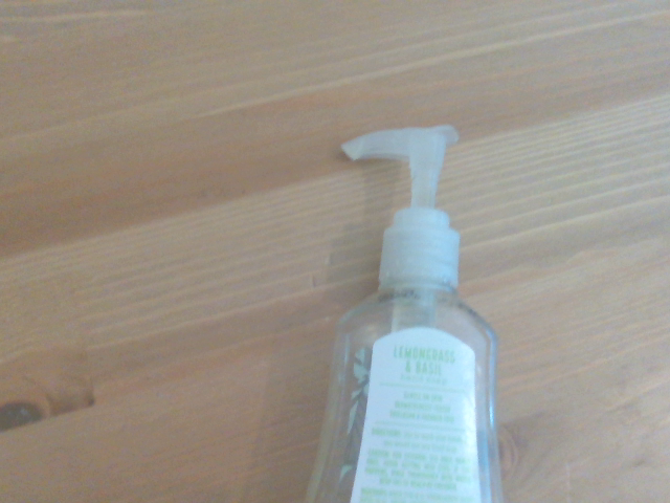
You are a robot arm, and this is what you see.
Quick check: how far is the sanitizer near [419, 419] from the surface at [472, 484]?
2.5 cm
Depth estimate for the sanitizer near [419, 419], please.
19.6 cm
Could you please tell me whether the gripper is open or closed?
No gripper is visible
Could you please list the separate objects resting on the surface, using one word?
Bottle
Say the depth of the surface at [148, 446].
22.2 cm
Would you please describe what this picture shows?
A clear pump bottle with green print on a whitish label rests on a wooden surface.
Tell me the distance from the viewpoint to the surface at [356, 244].
24.5 cm
